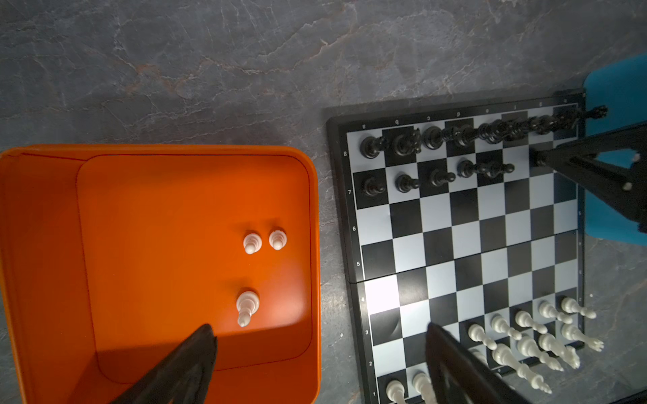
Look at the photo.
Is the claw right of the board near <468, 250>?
No.
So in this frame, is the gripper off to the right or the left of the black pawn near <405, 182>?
left
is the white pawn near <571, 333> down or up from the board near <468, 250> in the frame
down
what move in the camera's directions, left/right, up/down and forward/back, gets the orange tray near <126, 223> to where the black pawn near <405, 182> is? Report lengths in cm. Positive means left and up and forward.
(-23.2, 3.2, 1.2)
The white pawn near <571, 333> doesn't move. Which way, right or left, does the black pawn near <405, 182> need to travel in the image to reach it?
right
